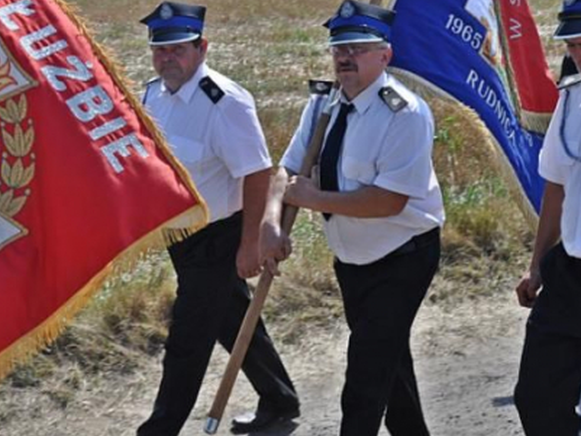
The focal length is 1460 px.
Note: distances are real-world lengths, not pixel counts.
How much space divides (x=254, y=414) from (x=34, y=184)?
88.8 inches

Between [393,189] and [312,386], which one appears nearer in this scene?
[393,189]

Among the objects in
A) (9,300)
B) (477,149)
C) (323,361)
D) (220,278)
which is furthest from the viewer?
(477,149)

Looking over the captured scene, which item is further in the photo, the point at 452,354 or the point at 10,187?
the point at 452,354

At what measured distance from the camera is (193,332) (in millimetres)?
5993

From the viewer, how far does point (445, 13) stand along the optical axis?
646 cm

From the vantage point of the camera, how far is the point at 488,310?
25.4 feet

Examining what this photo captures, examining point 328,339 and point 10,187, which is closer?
point 10,187

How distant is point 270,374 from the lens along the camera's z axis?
21.0 ft

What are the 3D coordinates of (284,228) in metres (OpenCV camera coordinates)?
(-0.02, 0.04, 5.65)

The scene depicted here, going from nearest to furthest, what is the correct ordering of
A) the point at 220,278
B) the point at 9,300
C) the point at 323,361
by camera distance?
the point at 9,300 → the point at 220,278 → the point at 323,361

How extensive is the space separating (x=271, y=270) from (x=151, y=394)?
149 cm

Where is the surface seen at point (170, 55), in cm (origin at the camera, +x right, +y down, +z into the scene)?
(-49, -66, 594)

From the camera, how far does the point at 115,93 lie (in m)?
4.72

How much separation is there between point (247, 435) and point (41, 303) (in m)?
2.03

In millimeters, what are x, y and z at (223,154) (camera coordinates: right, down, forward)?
(-269, -257, 5907)

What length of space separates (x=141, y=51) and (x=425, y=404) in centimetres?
1136

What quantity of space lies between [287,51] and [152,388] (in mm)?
11082

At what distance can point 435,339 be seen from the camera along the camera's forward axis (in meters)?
7.40

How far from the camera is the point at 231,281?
6.11m

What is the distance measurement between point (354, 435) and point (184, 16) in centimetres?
183

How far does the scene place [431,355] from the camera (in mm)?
7220

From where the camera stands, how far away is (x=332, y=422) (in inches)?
255
